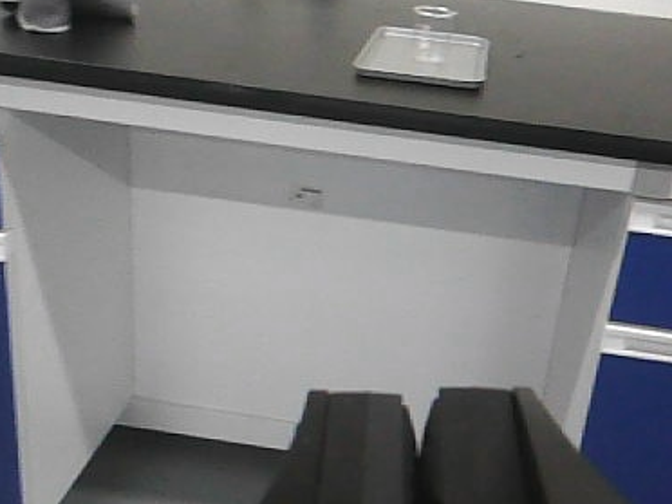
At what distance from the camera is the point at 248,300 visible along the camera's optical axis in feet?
4.89

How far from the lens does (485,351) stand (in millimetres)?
1446

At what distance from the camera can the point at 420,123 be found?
2.975 ft

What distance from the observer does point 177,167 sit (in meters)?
1.41

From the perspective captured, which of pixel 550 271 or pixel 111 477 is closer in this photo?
pixel 550 271

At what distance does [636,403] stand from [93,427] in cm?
85.4

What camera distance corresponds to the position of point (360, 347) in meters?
1.49

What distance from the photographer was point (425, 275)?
1412 mm

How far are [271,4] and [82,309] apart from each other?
1.706 feet

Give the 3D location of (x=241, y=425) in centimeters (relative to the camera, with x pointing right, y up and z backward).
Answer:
(-16.2, -30.1, -158.7)

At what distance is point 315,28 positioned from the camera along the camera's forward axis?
3.932 ft

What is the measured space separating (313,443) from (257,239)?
1.35 m

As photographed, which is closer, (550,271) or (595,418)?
(595,418)

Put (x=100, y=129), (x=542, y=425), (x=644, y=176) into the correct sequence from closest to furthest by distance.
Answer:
(x=542, y=425) → (x=644, y=176) → (x=100, y=129)

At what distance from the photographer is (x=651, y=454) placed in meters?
1.03

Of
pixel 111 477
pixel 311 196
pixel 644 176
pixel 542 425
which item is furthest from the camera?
pixel 111 477

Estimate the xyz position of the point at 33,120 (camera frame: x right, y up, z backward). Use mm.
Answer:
(-355, 157, -1092)

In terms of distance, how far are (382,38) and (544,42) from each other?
0.25m

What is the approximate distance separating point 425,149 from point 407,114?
4.2 cm

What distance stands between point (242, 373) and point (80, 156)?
1.625 ft

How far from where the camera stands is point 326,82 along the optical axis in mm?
957

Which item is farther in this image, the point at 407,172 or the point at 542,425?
the point at 407,172

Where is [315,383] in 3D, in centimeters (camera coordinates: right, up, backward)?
(-3.4, -22.5, -154.0)
